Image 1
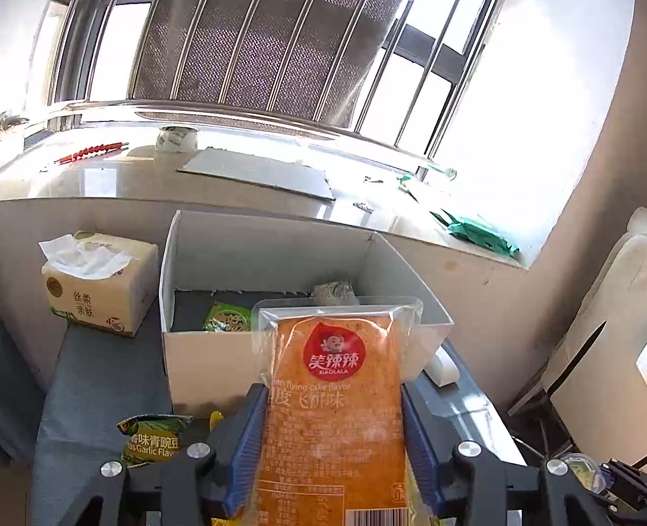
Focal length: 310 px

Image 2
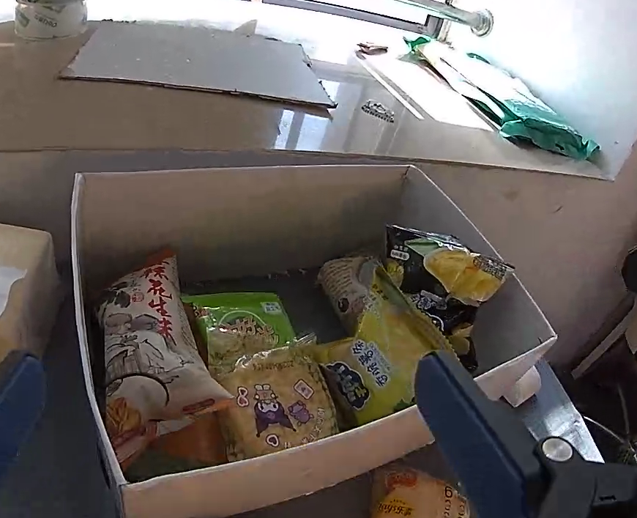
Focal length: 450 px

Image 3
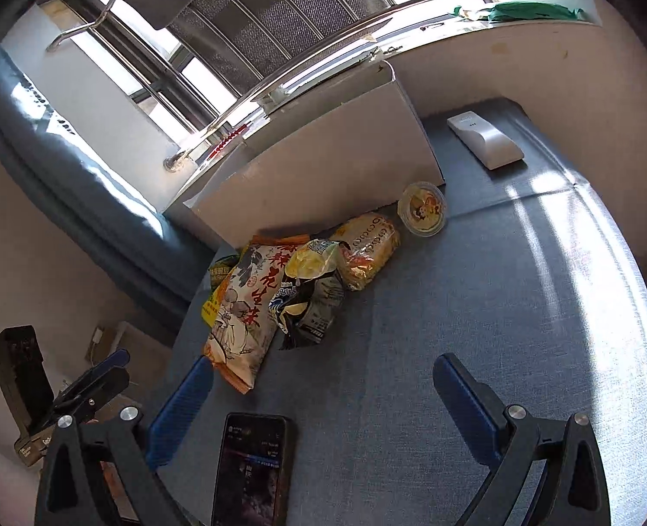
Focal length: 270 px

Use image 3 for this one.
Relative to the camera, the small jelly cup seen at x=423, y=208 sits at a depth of 21.2 centimetres.
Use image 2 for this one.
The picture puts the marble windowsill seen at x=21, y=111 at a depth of 29.8 centimetres.
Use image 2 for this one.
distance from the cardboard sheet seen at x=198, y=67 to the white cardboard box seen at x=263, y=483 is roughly 40.6 centimetres
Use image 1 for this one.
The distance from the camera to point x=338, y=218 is 47.5 centimetres.
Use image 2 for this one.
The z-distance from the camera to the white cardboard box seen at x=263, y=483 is 20.2 centimetres.
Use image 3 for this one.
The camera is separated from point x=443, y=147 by 29.2 centimetres.
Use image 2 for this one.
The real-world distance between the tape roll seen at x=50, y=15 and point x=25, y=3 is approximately 4.1 centimetres.
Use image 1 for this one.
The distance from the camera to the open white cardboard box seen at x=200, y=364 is 21.2 centimetres.
